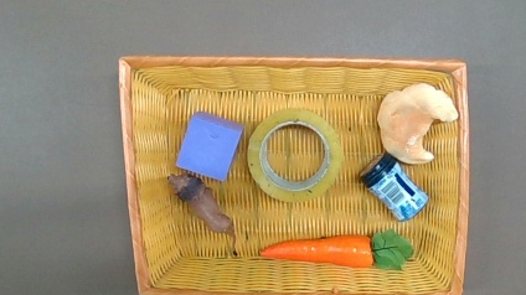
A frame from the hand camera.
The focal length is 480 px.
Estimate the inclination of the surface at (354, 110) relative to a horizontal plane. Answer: Approx. 4 deg
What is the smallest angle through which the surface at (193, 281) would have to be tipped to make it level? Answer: Approx. 63 deg
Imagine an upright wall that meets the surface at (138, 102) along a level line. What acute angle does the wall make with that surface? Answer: Approx. 27 deg
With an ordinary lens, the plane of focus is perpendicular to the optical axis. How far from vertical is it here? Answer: Approx. 84 deg
